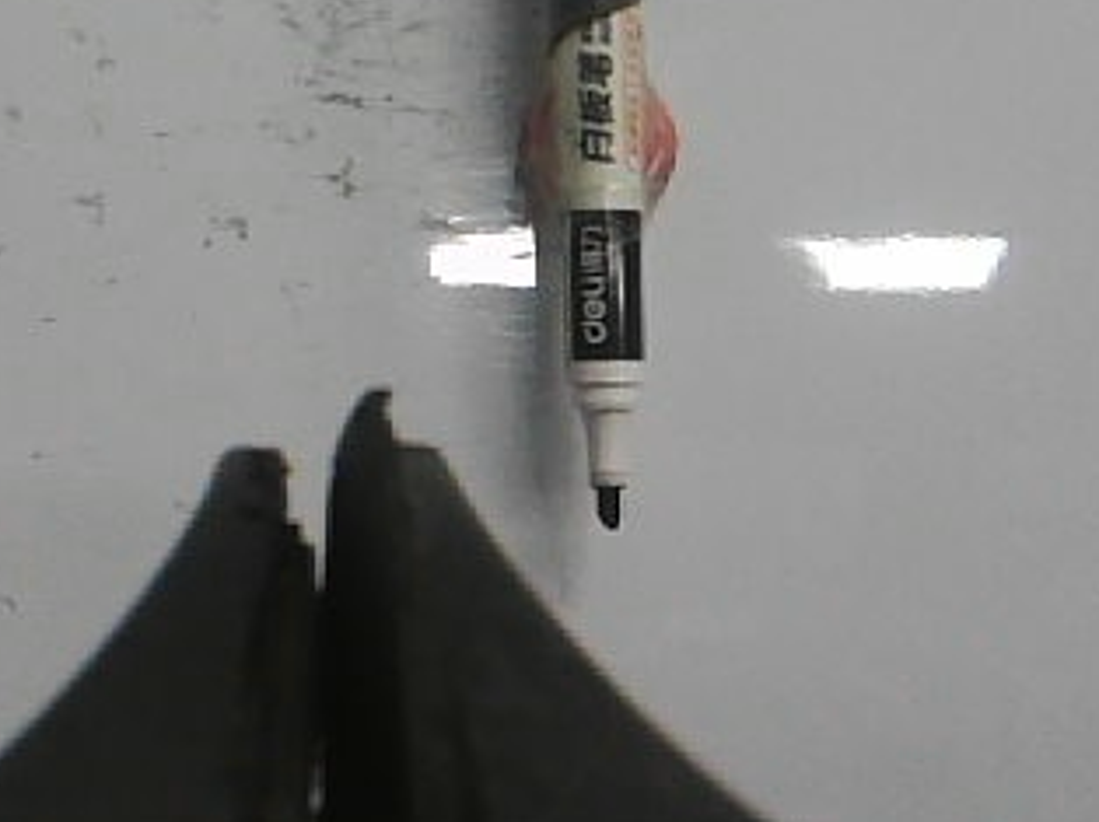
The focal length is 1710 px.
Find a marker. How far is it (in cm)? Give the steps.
Position in the image: (596, 141)
Endpoints: (526, 160), (673, 160)
Apparent size = 673 − 526 = 147 px
Actual size ≈ 2.9 cm
Distance from the camera = focal length × actual size ÷ apparent size = 1710 × 2.9 ÷ 147 = 33.7 cm
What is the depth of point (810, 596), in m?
0.341
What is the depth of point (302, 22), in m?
0.351
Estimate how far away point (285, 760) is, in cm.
9.0
